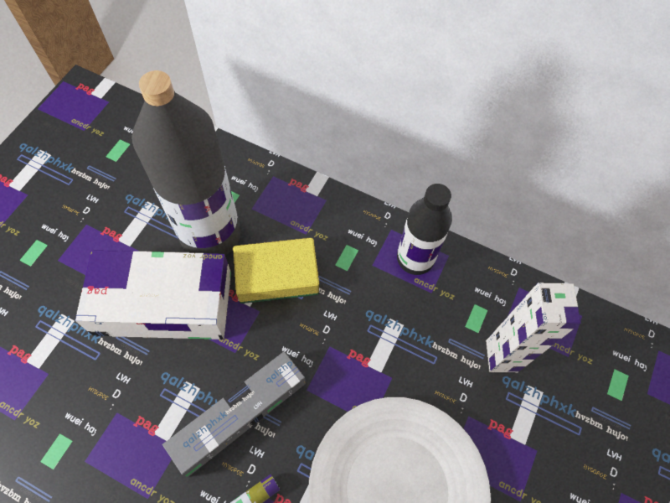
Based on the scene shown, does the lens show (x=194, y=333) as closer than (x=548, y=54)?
Yes

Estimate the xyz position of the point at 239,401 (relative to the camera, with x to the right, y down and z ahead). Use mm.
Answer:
(-115, 180, 693)

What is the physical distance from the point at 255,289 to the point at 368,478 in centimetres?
27.2

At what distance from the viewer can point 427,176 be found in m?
1.29

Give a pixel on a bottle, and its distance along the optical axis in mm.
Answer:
(185,168), 609 mm

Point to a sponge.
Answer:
(275,270)

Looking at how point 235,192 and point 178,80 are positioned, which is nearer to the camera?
point 235,192

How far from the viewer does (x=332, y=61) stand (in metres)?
1.12

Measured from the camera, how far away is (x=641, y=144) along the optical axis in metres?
0.94

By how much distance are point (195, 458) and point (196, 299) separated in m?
0.19

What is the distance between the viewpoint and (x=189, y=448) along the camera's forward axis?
0.67m

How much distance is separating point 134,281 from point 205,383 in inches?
6.24

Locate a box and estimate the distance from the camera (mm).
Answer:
[155,294], 721 mm

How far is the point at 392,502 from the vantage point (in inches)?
26.69

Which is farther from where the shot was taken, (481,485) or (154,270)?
(154,270)

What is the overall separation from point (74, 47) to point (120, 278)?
132.9 centimetres

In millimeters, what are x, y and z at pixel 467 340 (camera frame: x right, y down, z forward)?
(178, 119, 770)

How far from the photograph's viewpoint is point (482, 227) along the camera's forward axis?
4.443ft

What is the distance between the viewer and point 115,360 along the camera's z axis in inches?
29.40

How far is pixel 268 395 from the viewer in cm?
69.6
